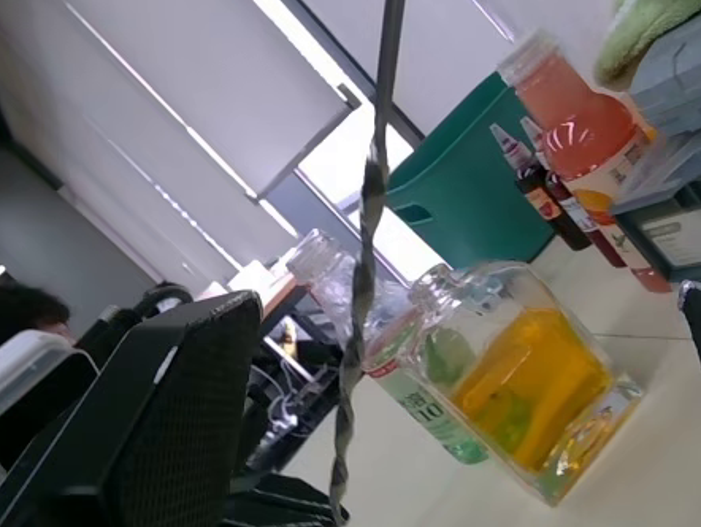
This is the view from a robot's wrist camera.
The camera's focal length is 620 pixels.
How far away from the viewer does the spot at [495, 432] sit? The spot at [495, 432] sits about 0.339 m away.
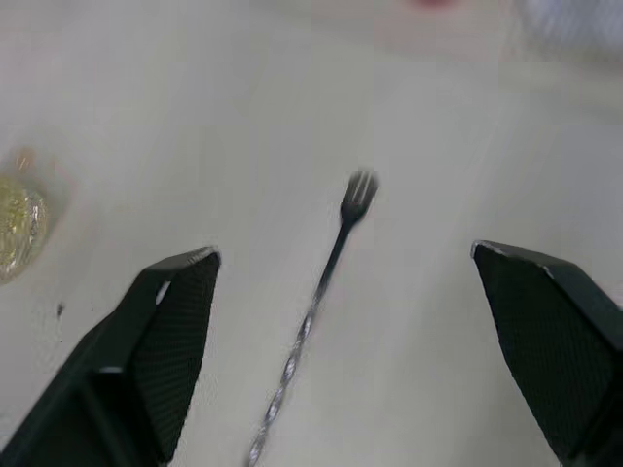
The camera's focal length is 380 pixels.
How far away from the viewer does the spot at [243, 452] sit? The spot at [243, 452] sits about 0.174 m away.
